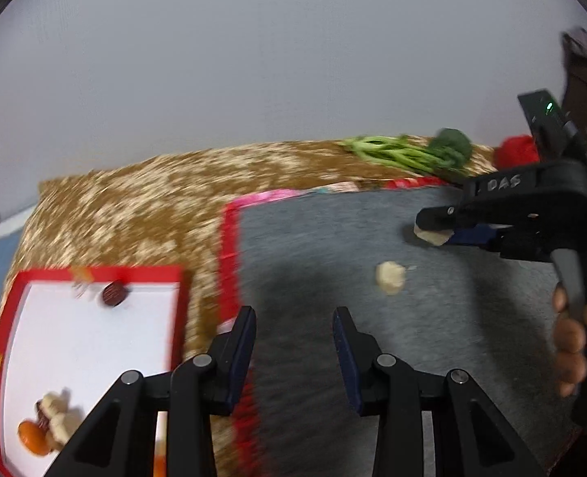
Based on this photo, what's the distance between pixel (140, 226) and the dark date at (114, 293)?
3.4 inches.
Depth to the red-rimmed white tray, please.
7.2 inches.
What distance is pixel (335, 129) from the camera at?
13.9 inches.
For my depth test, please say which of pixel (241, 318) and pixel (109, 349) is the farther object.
Pixel (109, 349).
